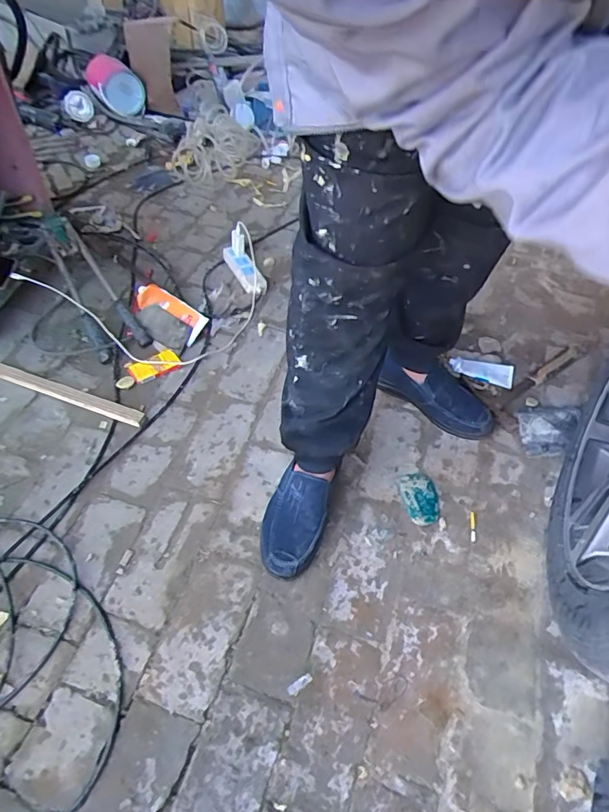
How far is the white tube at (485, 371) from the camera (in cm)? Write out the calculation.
Opposite edges: (448, 364), (514, 375)
True size: about 14.9 cm
Size in the image = sqrt((514 - 448)^2 + (375 - 364)^2) = 67 px
Focal length: about 500 px
Distance from the camera = focal length * true size / size in the image = 500 * 14.9 / 67 = 111.2 cm
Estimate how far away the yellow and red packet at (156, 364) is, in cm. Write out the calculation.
Opposite edges: (128, 374), (178, 356)
True size: about 11.5 cm
Size in the image = sqrt((178 - 128)^2 + (374 - 356)^2) = 53 px
Distance from the camera = focal length * true size / size in the image = 500 * 11.5 / 53 = 108.5 cm
